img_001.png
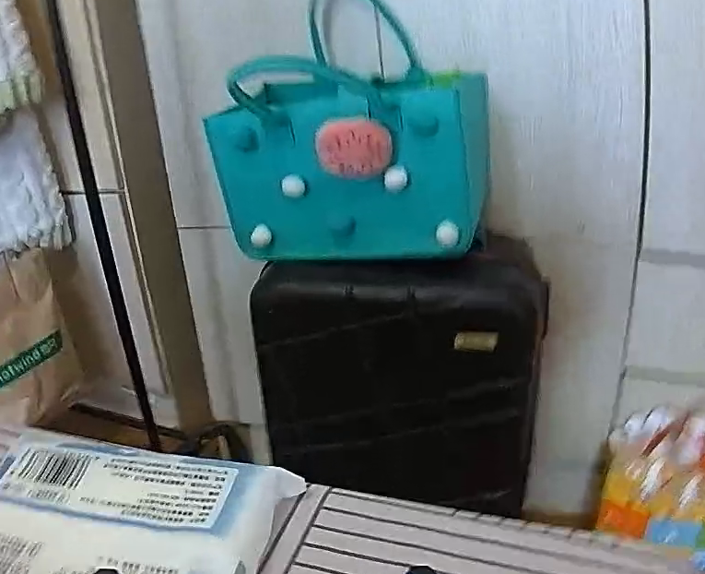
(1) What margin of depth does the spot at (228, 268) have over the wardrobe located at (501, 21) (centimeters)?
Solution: 25 cm.
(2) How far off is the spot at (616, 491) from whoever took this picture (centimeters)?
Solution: 90 cm.
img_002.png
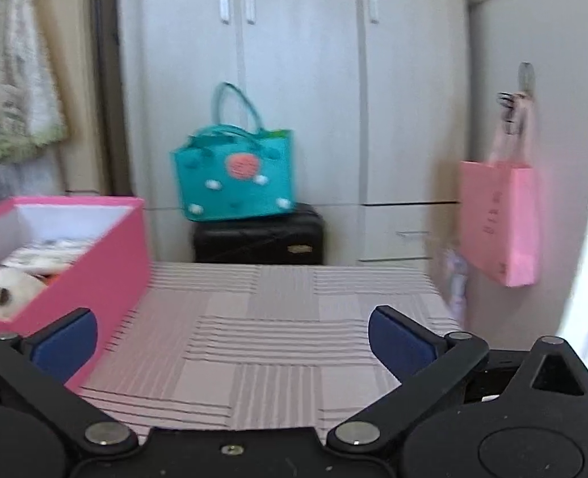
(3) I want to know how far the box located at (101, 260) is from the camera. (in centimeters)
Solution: 35 cm.
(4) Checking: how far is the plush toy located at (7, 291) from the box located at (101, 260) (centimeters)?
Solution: 9 cm.
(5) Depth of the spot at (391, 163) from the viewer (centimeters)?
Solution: 121 cm.
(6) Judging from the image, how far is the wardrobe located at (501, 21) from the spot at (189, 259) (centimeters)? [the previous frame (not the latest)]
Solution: 59 cm.
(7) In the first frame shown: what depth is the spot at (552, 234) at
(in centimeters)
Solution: 90 cm.
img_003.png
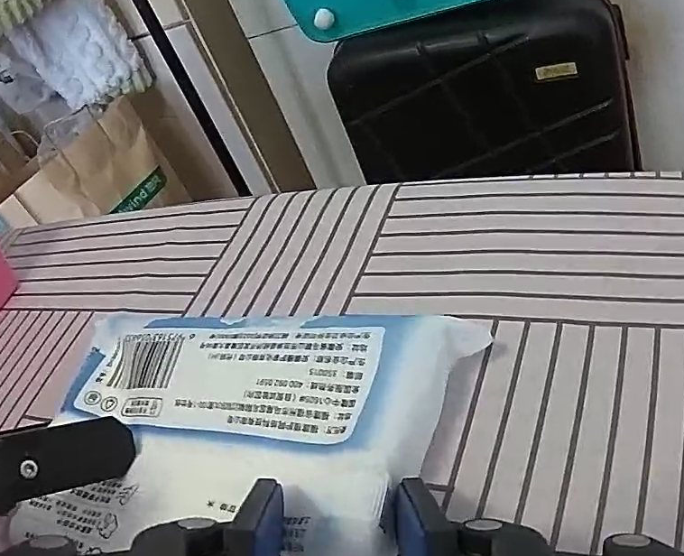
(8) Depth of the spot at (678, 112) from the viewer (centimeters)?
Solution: 87 cm.
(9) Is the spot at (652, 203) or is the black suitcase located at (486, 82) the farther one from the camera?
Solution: The black suitcase located at (486, 82).
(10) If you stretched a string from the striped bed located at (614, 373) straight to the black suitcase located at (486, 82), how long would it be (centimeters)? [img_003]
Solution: 60 cm.
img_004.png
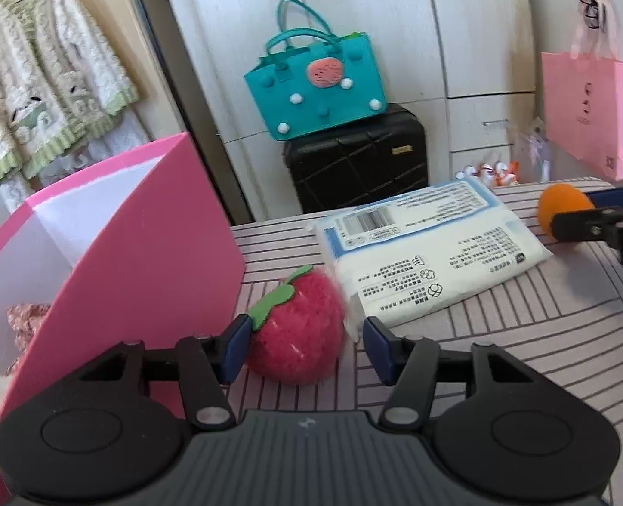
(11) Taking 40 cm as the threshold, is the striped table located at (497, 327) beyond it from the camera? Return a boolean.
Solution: False
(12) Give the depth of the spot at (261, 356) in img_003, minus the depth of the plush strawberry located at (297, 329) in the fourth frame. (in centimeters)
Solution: 5 cm.
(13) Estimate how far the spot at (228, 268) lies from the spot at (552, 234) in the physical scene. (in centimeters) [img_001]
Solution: 48 cm.
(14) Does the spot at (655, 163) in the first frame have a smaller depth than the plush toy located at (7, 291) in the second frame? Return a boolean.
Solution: False
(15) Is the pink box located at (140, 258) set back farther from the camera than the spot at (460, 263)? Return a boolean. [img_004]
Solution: False
